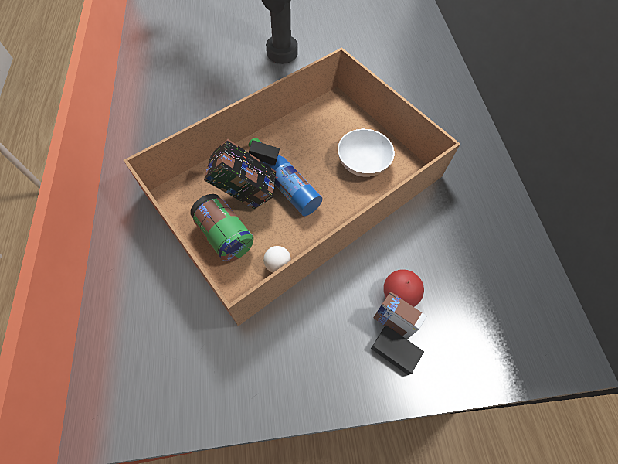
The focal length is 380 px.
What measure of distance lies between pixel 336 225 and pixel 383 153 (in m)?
0.23

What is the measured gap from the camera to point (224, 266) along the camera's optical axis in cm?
80.6

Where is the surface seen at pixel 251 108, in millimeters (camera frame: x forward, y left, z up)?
(910, 139, 297)

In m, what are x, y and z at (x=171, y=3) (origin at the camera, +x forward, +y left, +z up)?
(1.235, 0.450, 0.746)

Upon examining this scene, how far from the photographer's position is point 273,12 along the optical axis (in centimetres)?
100.2

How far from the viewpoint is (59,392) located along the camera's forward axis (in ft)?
2.18

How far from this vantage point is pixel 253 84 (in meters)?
1.07

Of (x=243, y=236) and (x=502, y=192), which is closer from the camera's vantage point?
(x=243, y=236)

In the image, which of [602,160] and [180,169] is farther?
[180,169]

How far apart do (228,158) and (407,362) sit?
525mm

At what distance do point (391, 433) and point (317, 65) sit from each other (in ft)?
4.42

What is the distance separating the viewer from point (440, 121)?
102.1 centimetres

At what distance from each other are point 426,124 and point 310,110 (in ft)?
1.04

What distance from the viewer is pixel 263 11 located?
1228 millimetres

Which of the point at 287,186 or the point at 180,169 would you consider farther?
the point at 180,169

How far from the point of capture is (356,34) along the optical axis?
3.888ft

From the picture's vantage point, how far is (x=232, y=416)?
675mm
